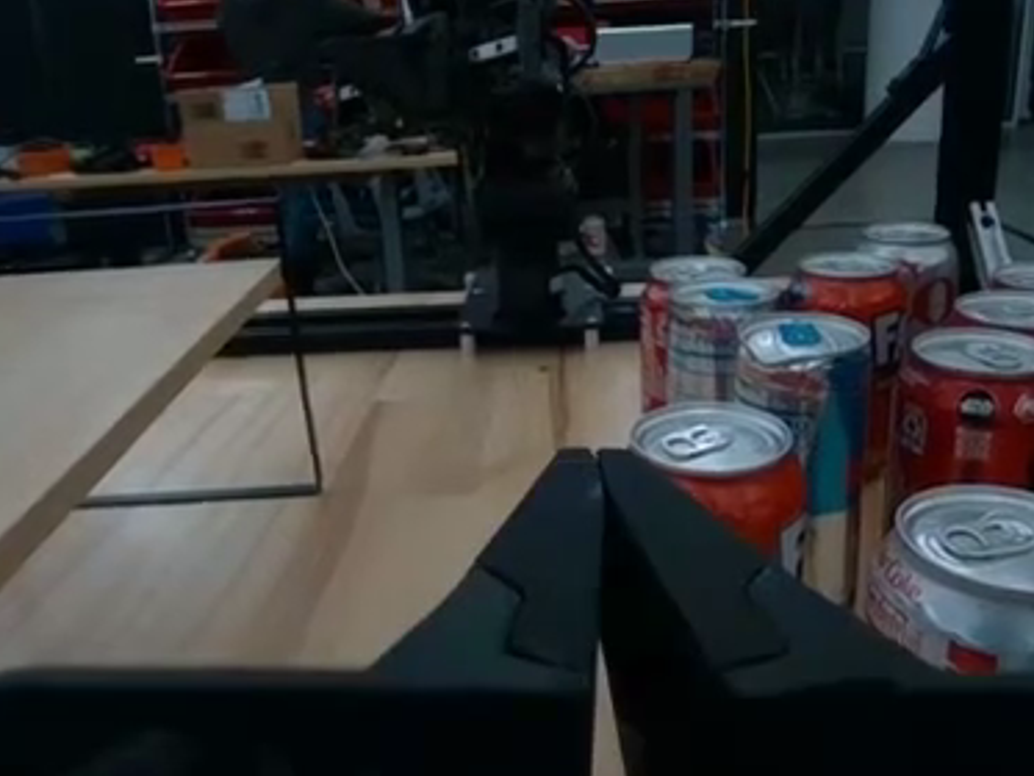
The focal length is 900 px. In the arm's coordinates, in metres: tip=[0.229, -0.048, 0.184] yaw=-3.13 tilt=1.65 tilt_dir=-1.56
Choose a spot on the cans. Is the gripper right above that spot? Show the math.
Cans: at (844, 433)
Spot straight below the gripper: below the image
Offset right in the image ≈ 0.117 m
Offset up in the image ≈ 0.237 m
Image right, in the arm's axes = (cos(yaw), sin(yaw)) = (cos(-3.13), sin(-3.13)) = (-1.000, -0.012)
Image up, in the arm's axes = (-sin(yaw), cos(yaw)) = (0.012, -1.000)
Move = offset right × image right + offset up × image up = 0.117 × (-1.000, -0.012) + 0.237 × (0.012, -1.000) = (-0.114, -0.238) m
Goal = tip + move = (0.229, -0.048) + (-0.114, -0.238) = (0.115, -0.286) m
Length of the move = √((-0.114)² + (-0.238)²) = 0.264 m
Lined up (within 0.02 m)? 0.264 ≥ 0.02, so no
